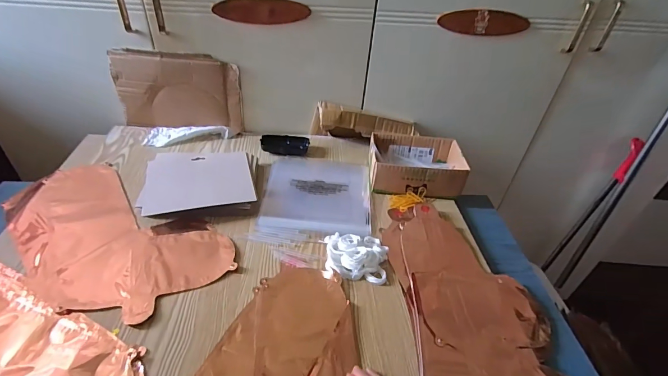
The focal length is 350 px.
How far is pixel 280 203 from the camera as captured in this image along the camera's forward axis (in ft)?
2.21

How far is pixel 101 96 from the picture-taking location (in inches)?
43.32

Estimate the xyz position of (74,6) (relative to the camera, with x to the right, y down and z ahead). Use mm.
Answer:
(-777, -542, 1032)

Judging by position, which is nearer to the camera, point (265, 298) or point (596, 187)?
point (265, 298)

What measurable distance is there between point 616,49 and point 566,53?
0.29 m

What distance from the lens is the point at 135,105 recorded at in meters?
0.82

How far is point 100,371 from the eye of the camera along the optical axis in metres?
0.40

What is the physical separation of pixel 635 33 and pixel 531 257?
732 millimetres

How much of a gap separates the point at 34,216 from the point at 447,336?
711 mm

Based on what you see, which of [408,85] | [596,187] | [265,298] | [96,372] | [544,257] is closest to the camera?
[96,372]

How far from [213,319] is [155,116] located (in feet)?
1.93

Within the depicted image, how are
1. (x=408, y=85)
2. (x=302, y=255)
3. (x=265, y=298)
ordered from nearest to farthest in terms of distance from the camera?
(x=265, y=298), (x=302, y=255), (x=408, y=85)

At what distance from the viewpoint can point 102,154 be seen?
76.0 cm

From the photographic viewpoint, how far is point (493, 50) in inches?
32.45

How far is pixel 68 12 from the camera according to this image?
39.63 inches

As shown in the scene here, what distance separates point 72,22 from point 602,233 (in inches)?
71.87

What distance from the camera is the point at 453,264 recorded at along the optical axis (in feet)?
1.85

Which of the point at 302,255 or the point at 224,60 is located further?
the point at 224,60

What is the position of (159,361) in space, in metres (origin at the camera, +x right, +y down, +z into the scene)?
(-0.219, 0.216, 0.423)

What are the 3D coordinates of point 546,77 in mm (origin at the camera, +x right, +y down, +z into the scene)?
(503, -261, 867)

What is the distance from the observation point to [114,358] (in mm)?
417

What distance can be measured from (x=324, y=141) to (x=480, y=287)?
481mm

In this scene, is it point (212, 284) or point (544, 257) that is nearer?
point (212, 284)
